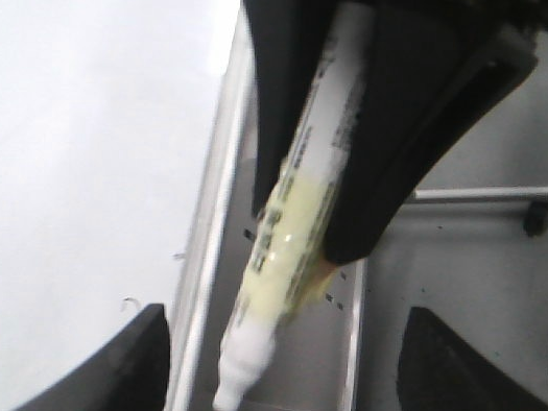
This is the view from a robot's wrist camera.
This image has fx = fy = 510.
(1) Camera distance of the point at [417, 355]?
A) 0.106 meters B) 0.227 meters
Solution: A)
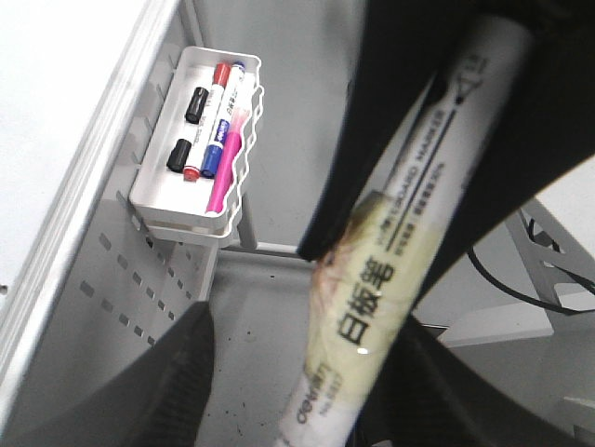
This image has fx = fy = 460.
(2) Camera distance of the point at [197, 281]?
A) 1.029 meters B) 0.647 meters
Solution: B)
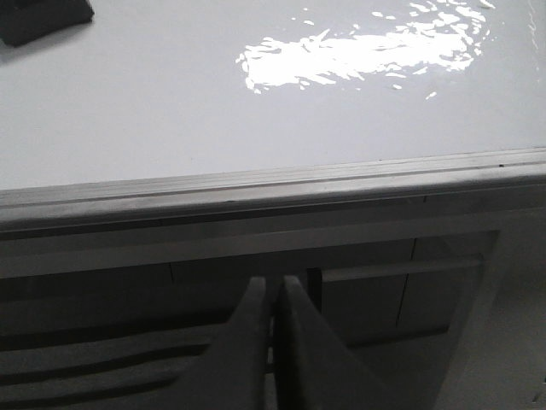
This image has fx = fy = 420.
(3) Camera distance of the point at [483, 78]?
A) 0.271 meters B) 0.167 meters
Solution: A)
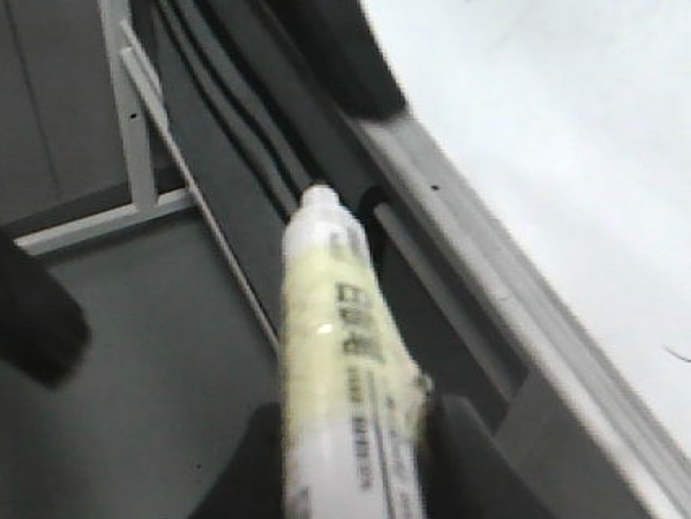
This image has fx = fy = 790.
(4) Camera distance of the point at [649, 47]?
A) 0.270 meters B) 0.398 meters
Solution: A)
